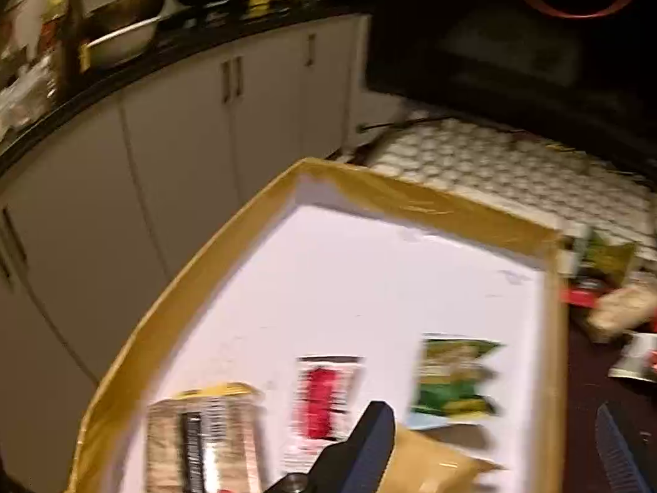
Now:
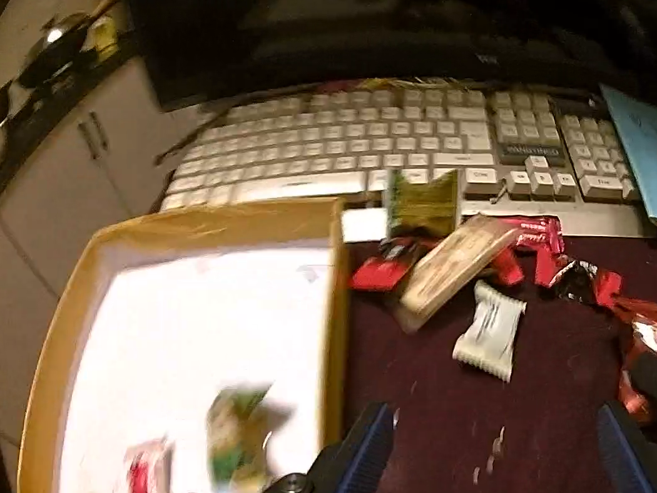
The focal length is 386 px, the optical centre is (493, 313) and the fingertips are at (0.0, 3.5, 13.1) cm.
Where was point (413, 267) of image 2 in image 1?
[596, 300]
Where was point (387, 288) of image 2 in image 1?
[584, 307]
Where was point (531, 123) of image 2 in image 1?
out of view
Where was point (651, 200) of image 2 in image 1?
out of view
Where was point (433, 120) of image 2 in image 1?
[609, 197]
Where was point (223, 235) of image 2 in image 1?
[437, 218]
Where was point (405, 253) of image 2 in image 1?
[596, 289]
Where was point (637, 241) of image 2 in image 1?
out of view
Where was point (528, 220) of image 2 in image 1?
out of view
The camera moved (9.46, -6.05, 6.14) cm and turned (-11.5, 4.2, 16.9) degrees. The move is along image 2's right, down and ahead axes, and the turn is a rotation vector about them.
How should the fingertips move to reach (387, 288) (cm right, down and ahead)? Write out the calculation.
Match in image 1: (584, 307)
Lens distortion: small
Corrected for the turn = (584, 307) rotated by (11.5, -4.2, -16.9) degrees = (540, 207)
Shift in x = 540 - 387 = 153 px
Pixels from centre = 540 - 493 = 47 px
Depth = (focal length * move right - pixels from centre * move ahead) / shift = (386 * 9.46 - 47 * 6.14) / 153 = (3651.56 - 288.58) / 153 = 3362.98 / 153 = 22.0 cm
Right of the camera: about -6.3 cm
Down from the camera: about -1.5 cm
From the fingertips = (right, down, depth) - fingertips = (-6.3, -1.5, 22.0) - (0.0, 3.5, 13.1) = (-6.3, -5.0, 8.9) cm
Would the fingertips close on that exact spot? no
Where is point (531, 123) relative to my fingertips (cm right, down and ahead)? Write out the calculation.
Match in image 1: out of view, so can't triangulate
Depth by eye: about 30.7 cm
Right of the camera: about 3.3 cm
Down from the camera: about -16.6 cm
From the fingertips = (right, down, depth) - fingertips = (3.3, -16.6, 30.7) - (0.0, 3.5, 13.1) = (3.3, -20.1, 17.6) cm
Would the fingertips close on that exact spot? no
